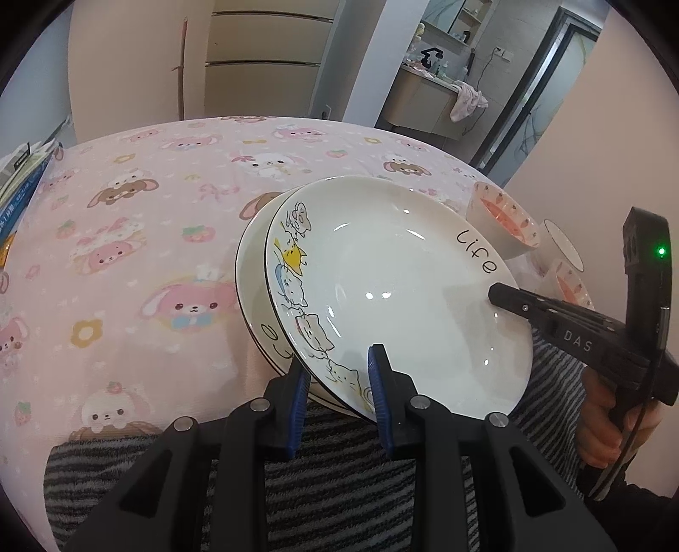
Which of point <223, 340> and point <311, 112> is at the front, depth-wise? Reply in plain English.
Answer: Point <223, 340>.
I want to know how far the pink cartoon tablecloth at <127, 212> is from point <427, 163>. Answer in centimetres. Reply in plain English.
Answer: roughly 47.3 centimetres
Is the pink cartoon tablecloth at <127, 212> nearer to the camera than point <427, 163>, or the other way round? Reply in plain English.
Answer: The pink cartoon tablecloth at <127, 212> is nearer.
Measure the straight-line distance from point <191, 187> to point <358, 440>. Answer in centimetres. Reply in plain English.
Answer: Roughly 28.1 centimetres.
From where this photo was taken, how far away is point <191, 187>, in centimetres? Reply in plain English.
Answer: Somewhere near 23.7 centimetres.
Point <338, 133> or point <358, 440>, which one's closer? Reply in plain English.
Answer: Looks like point <358, 440>.
